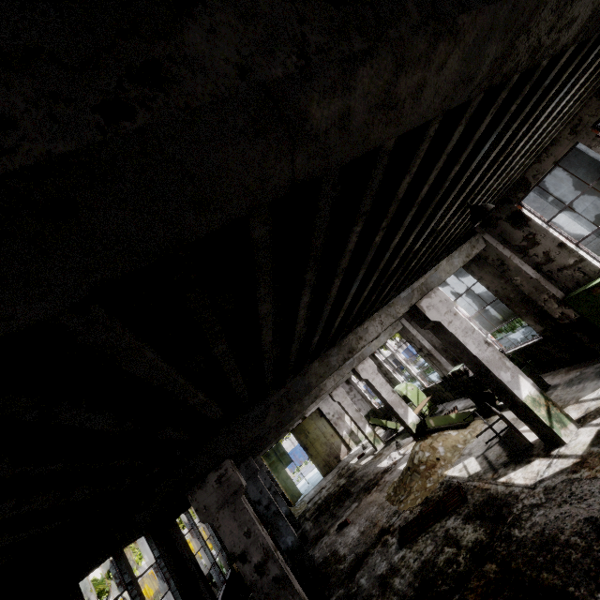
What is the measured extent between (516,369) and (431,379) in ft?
61.2

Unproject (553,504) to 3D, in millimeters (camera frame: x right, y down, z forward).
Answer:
(4190, 3385, 4957)

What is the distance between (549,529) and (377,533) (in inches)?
209

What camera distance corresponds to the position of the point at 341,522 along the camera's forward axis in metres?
10.8

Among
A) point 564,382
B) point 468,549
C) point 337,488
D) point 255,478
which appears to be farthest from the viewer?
point 337,488

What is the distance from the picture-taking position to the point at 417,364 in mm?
41469

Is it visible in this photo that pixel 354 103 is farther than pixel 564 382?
No

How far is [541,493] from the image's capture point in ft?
17.6

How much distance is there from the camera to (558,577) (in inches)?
155

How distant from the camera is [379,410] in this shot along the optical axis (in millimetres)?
22484

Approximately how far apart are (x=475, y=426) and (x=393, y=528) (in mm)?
4170

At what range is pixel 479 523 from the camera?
19.2 ft

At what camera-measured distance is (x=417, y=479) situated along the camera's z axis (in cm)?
918

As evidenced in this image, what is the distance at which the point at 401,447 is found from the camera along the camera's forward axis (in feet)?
45.3

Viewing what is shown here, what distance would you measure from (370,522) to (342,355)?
6.71 meters

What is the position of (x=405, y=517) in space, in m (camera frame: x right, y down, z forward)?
(2.88, 5.93, 8.20)

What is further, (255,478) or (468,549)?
(255,478)

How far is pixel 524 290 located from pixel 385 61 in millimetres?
9588

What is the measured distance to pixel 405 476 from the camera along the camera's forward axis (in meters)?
10.0

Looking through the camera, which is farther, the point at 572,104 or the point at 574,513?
the point at 572,104

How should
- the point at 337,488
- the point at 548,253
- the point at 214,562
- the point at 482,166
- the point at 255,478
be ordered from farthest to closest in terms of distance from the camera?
the point at 337,488
the point at 214,562
the point at 255,478
the point at 548,253
the point at 482,166

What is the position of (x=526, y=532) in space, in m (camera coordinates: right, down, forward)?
(3.70, 3.79, 4.90)

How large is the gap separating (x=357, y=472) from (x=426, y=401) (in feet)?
18.4
